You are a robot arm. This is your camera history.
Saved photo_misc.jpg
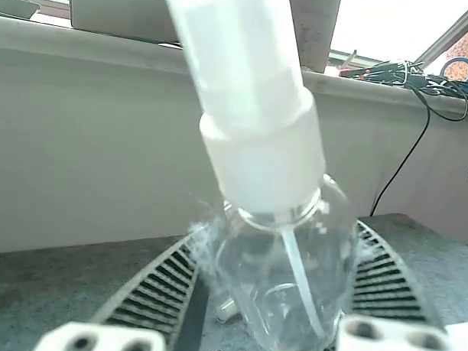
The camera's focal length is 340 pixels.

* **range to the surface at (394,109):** 68.1 cm.
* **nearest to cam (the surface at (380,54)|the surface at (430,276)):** The surface at (430,276).
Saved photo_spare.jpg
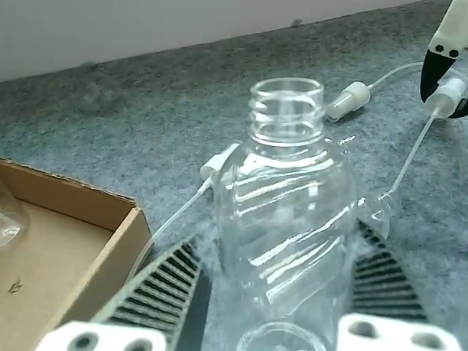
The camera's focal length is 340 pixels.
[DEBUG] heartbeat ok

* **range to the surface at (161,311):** 9.1 cm.
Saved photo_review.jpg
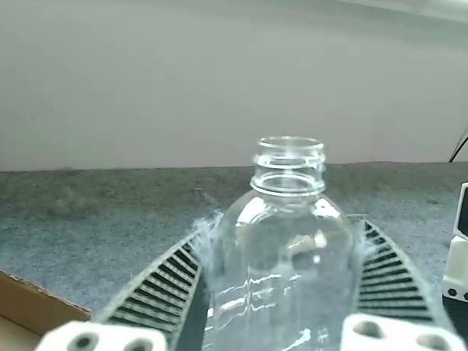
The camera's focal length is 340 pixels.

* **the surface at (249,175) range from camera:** 48.7 cm.
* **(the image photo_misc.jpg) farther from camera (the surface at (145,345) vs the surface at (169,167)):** The surface at (169,167).
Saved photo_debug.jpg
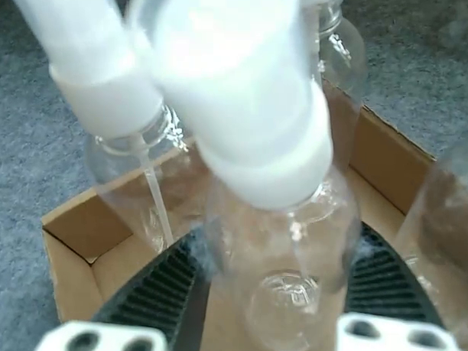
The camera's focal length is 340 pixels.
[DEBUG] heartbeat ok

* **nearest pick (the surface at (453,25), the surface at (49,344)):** The surface at (49,344).
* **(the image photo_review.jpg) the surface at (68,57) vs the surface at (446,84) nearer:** The surface at (68,57).
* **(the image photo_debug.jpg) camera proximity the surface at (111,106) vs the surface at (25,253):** The surface at (111,106).
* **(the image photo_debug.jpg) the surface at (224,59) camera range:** 5.4 cm.
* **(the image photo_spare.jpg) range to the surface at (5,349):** 18.9 cm.
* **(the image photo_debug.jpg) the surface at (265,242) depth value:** 9.2 cm.
